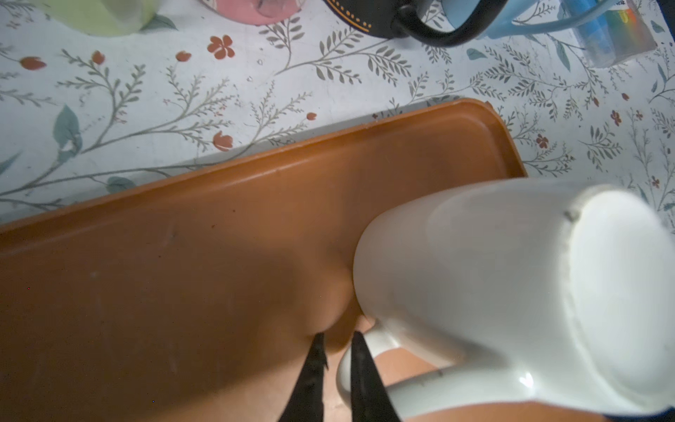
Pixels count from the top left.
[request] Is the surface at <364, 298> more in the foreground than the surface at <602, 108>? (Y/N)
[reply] Y.
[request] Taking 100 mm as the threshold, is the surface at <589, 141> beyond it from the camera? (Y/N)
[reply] Y.
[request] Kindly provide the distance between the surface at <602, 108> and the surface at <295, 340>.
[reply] 378 mm.
